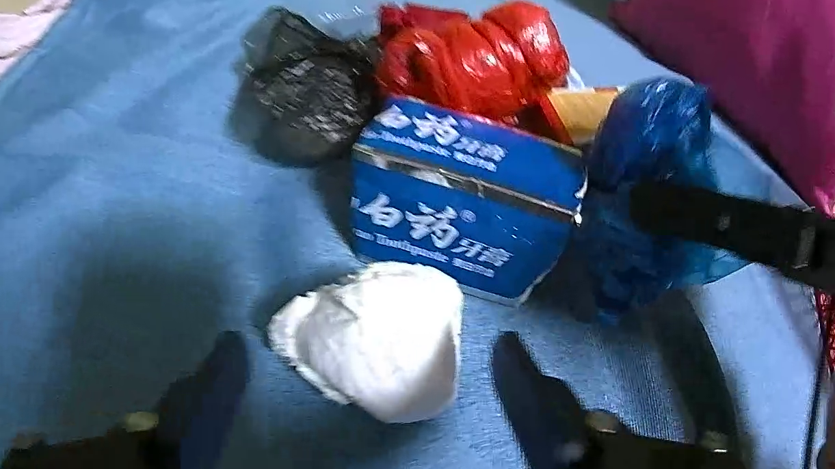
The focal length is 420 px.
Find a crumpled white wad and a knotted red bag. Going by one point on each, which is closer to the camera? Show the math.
Crumpled white wad: pixel (377, 341), depth ~ 12.7 cm
Knotted red bag: pixel (476, 54), depth ~ 17.0 cm
Depths: 12.7 < 17.0
Answer: crumpled white wad
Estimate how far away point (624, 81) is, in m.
0.310
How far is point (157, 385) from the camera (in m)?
0.143
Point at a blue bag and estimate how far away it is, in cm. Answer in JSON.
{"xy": [651, 143], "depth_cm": 11.4}
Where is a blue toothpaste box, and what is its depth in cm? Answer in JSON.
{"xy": [463, 204], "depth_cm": 15.4}
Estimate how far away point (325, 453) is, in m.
0.136
